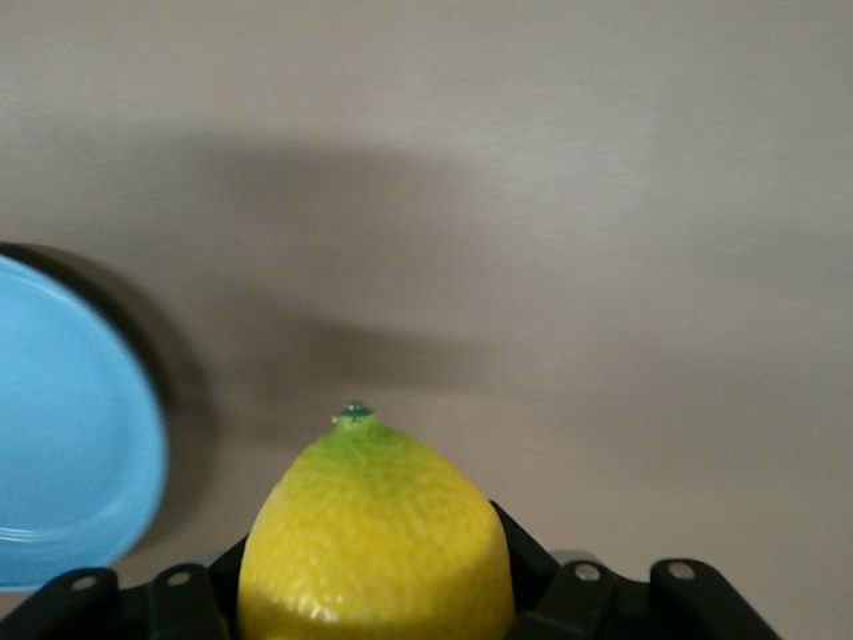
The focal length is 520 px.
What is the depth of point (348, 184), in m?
0.256
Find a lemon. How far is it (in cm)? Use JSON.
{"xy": [375, 543], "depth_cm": 9.7}
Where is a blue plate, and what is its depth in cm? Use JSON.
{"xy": [84, 454], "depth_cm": 28.8}
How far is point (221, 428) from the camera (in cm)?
29.3
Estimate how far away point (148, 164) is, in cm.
25.4
